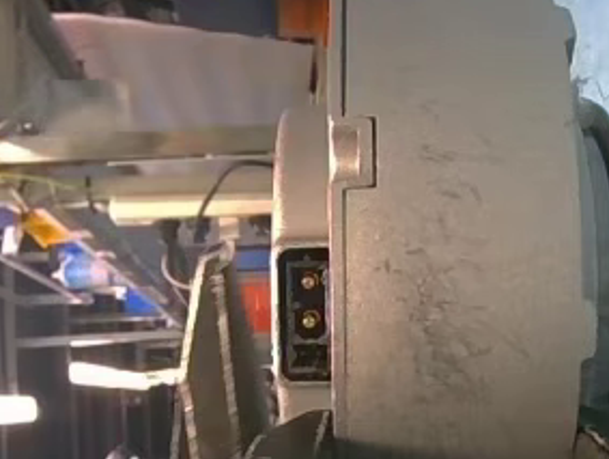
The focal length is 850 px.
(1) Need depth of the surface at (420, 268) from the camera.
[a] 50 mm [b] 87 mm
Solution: [b] 87 mm
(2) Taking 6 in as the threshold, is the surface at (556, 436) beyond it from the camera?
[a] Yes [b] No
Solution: [b] No
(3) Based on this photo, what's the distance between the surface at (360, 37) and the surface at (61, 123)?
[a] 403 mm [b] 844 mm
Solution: [b] 844 mm
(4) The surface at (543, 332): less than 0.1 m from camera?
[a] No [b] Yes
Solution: [b] Yes
